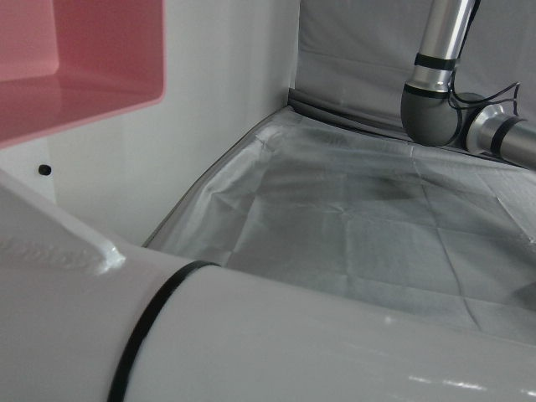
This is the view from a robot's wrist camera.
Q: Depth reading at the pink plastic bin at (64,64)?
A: 32.8 cm
